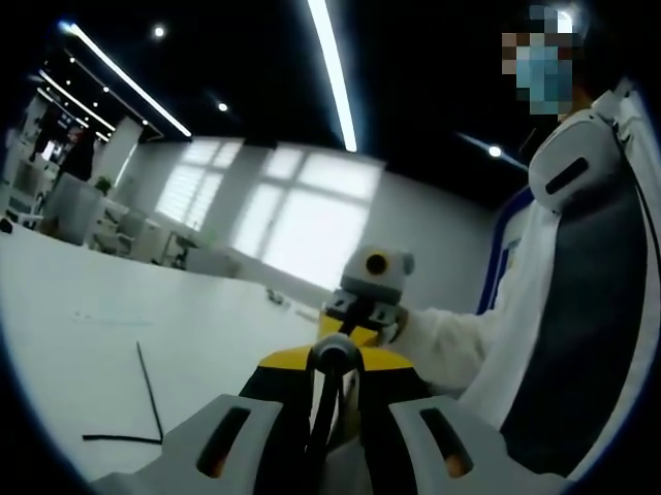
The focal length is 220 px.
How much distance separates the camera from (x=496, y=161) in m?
1.875

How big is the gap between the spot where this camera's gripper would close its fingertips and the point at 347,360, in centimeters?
1.5

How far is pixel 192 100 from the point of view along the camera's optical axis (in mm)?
2355

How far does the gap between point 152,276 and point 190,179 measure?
119.90 inches

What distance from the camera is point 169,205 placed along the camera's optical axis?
9.863 ft

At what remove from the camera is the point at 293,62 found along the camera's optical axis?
1634mm

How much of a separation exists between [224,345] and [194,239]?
9.224ft

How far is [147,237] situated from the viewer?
2.207m

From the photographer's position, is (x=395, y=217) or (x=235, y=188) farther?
(x=235, y=188)

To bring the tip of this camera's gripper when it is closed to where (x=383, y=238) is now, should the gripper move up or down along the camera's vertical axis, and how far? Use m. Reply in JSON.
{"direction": "up", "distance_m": 0.168}

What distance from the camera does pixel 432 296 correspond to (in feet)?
7.192

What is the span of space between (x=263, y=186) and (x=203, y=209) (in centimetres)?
105.4

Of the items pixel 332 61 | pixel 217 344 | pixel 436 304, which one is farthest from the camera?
pixel 436 304

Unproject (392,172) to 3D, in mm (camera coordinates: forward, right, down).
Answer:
(2520, 736, -938)

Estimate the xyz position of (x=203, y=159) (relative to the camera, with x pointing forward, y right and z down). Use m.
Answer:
(3.062, -2.228, -1.538)

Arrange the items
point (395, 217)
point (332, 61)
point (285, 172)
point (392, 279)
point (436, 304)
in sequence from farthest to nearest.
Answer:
1. point (285, 172)
2. point (395, 217)
3. point (436, 304)
4. point (332, 61)
5. point (392, 279)

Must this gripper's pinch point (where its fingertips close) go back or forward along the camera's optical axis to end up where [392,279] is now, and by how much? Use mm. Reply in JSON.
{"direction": "forward", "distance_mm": 135}

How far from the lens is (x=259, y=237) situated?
2.626 meters

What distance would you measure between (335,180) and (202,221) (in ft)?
6.600

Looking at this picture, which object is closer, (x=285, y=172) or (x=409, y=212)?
(x=409, y=212)

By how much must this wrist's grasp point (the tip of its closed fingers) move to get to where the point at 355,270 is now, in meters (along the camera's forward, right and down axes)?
(0.144, 0.023, -0.032)

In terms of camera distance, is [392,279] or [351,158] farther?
[351,158]

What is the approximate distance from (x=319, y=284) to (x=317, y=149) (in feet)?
5.845

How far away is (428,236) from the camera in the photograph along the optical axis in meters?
2.320

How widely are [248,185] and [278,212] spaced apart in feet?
2.234

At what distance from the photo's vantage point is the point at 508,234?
1775 mm

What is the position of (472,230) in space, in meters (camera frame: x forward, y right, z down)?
(2.240, 1.669, -0.217)
